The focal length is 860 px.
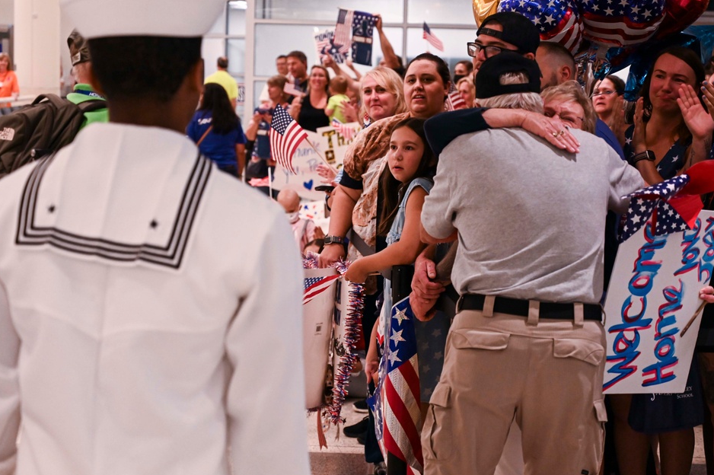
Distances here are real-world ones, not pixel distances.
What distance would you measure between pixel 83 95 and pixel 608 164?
223 centimetres

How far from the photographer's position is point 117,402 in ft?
4.01

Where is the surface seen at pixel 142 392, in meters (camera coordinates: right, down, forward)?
(-0.30, 0.22, 1.21)

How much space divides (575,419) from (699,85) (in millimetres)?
1467

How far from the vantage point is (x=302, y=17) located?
12058mm

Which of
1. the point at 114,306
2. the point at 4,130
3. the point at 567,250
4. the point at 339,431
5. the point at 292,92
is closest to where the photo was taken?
the point at 114,306

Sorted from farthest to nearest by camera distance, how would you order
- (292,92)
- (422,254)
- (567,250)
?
1. (292,92)
2. (422,254)
3. (567,250)

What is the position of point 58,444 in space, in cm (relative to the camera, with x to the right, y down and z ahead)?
(-43, 30, 124)

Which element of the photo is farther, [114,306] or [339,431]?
[339,431]

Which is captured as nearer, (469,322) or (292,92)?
(469,322)

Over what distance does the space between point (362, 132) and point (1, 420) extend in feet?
8.21

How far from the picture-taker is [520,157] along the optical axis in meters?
2.41

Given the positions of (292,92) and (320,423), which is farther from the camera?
(292,92)

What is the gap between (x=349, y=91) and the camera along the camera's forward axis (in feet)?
25.1

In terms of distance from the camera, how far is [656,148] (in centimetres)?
323

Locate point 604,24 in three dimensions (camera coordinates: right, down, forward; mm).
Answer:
(986, -849, 3413)

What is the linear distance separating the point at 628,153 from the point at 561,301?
114 cm

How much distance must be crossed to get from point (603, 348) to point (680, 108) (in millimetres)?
1053

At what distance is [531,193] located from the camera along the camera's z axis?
2.39 m

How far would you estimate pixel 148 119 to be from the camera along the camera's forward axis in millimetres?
1284

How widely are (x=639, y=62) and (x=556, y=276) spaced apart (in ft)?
5.47

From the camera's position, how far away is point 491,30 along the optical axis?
286cm

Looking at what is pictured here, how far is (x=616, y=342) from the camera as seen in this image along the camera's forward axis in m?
2.81
